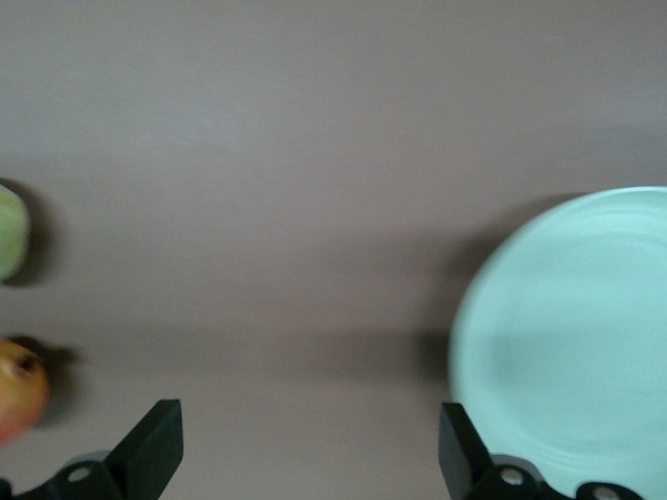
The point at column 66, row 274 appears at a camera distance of 13 in.
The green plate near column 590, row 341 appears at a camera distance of 12 in.
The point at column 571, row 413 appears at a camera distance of 12 in.
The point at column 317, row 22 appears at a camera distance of 11 in.
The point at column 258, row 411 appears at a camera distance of 13 in.
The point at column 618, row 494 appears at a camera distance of 4 in.
